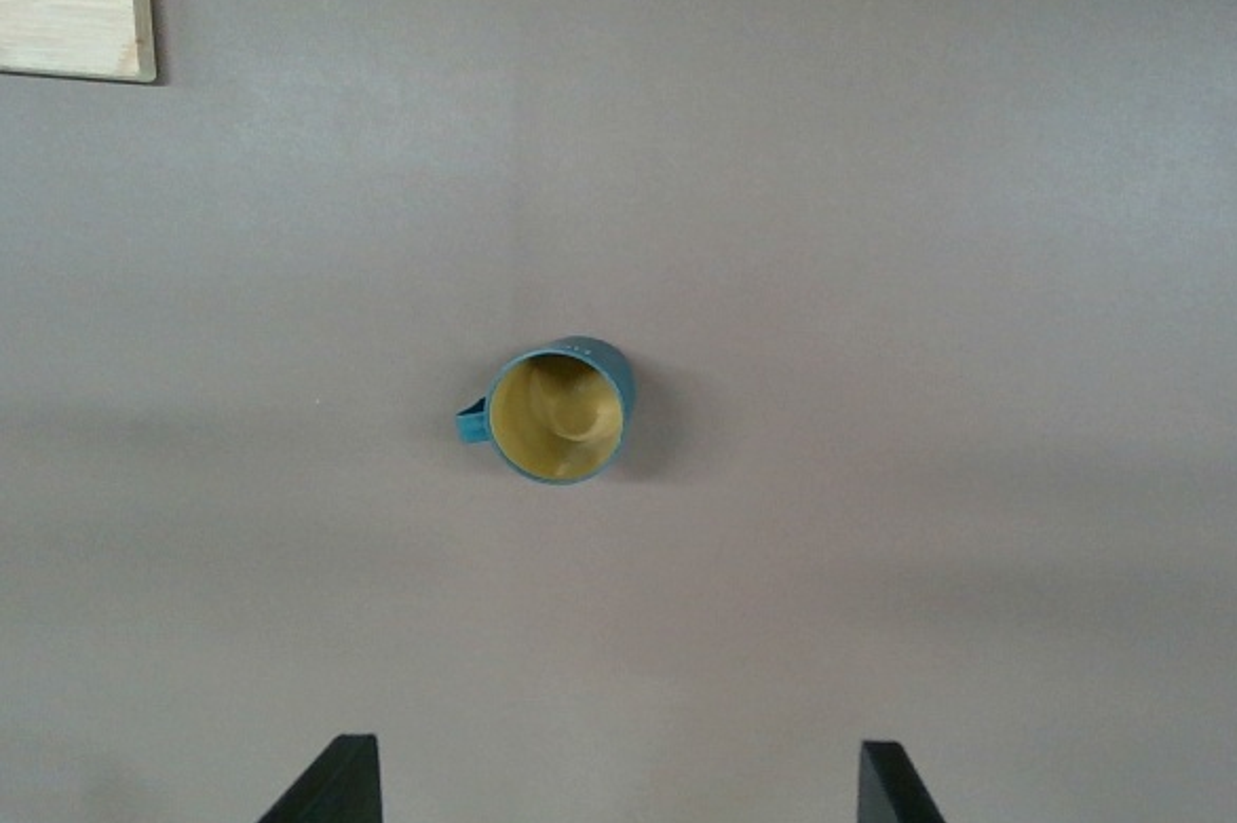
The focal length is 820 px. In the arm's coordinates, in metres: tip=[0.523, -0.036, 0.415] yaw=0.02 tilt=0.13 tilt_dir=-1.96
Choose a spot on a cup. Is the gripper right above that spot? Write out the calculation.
Cup: at (556, 410)
Going straight down, the gripper lands at: (689, 408)
Error right in the picture ≈ -0.094 m
Error up in the picture ≈ -0.001 m
Picture right, in the arm's axes = (cos(yaw), sin(yaw)) = (cos(0.02), sin(0.02)) = (1.000, 0.020)
Picture up, in the arm's axes = (-sin(yaw), cos(yaw)) = (-0.020, 1.000)
Move = error right · picture right + error up · picture up = -0.094 · (1.000, 0.020) + (-0.001) · (-0.020, 1.000) = (-0.094, -0.003) m
Goal = tip + move = (0.523, -0.036) + (-0.094, -0.003) = (0.429, -0.039) m
Distance to move = √((-0.094)² + (-0.003)²) = 0.094 m
Lined up (within 0.02 m)? 0.094 ≥ 0.02, so no
